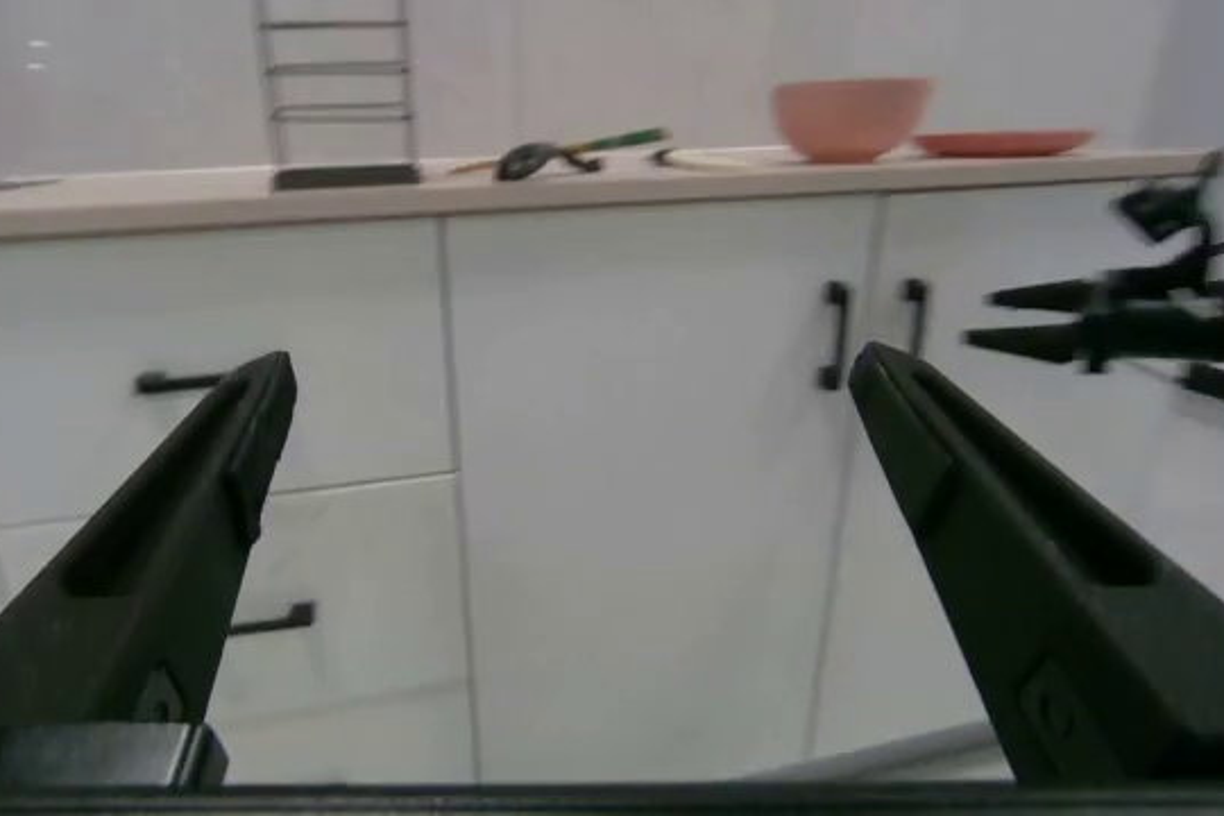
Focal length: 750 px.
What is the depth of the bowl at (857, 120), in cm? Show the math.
True span ≈ 13.6 cm
Edges: (779, 124), (921, 117)
Apparent span = √((921 − 779)² + (124 − 117)²) = 142 px
Distance from the camera = focal length × true span / apparent span = 750 × 13.6 / 142 = 71.8 cm
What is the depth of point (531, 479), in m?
0.68
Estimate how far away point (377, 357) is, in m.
0.61
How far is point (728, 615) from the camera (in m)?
0.79
